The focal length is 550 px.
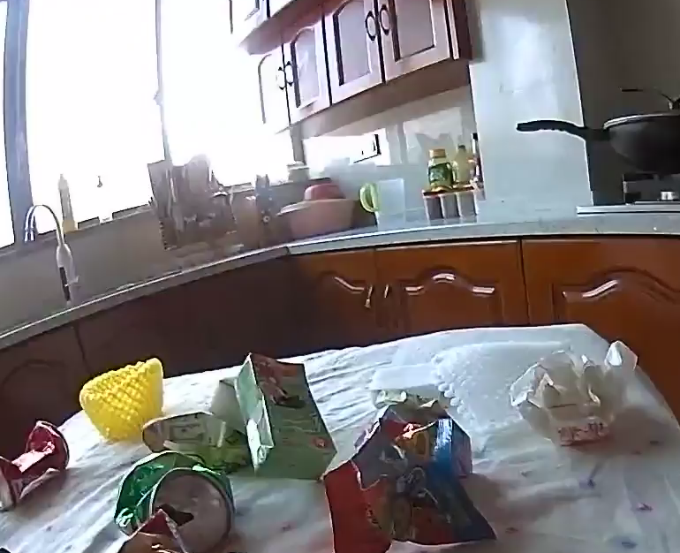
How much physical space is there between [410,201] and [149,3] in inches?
63.20

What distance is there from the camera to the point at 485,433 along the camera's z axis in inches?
14.19

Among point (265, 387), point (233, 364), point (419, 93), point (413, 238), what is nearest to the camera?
point (265, 387)

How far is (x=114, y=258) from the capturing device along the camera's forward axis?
1873mm

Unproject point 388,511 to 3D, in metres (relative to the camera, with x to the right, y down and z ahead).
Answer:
(0.019, 0.103, 0.223)

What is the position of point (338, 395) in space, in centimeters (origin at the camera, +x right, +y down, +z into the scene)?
(-0.2, 11.2, 51.2)

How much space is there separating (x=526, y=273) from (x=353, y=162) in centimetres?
143.6

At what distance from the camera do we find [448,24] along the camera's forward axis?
1417 mm

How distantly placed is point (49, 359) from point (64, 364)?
49 mm

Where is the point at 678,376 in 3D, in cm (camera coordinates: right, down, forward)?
(57.3, 15.5, 78.7)

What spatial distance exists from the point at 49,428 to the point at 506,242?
34.75 inches

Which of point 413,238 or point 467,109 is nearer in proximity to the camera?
point 413,238

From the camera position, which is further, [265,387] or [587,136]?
[587,136]

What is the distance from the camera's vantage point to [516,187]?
1381mm

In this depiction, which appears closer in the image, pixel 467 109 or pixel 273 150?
pixel 467 109

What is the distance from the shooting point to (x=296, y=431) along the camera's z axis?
1.117 feet

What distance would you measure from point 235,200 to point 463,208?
0.906 meters

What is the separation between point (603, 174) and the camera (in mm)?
1200

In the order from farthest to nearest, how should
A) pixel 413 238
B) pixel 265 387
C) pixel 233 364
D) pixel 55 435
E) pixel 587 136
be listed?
pixel 233 364, pixel 413 238, pixel 587 136, pixel 55 435, pixel 265 387

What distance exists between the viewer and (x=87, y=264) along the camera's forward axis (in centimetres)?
182.4

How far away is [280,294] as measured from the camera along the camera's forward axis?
69.34 inches

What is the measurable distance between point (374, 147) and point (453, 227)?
113.6cm

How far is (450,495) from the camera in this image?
23.4cm
